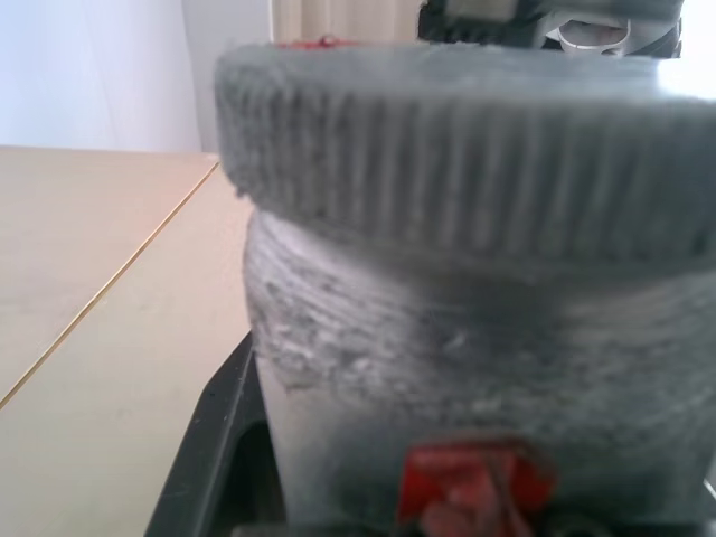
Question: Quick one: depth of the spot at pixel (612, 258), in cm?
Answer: 5.0

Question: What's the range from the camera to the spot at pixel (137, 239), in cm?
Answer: 42.9

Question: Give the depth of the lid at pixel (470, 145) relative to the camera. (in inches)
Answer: 2.0

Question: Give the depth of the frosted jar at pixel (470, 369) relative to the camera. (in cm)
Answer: 5.7

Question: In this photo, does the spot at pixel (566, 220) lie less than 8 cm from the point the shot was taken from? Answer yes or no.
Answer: Yes.

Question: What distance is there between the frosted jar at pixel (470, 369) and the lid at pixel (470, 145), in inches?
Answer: 1.1

